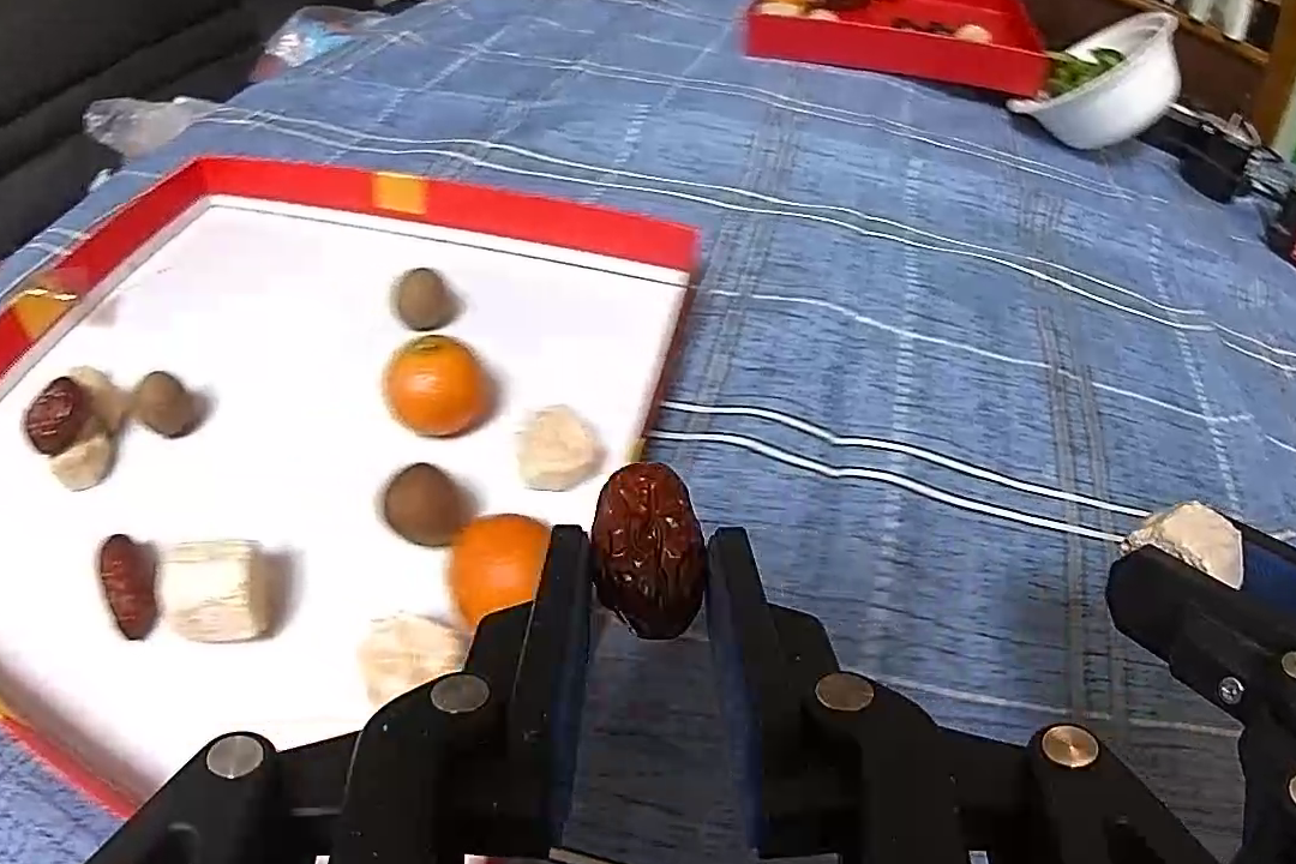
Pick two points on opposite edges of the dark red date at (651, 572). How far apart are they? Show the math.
Physical span: about 3.1 cm
Edges: (638, 462), (659, 640)
Span in the image = sqrt((659 - 638)^2 + (640 - 462)^2) = 179 px
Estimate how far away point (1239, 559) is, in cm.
10.5
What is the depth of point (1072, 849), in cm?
5.0
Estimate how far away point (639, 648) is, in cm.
18.8
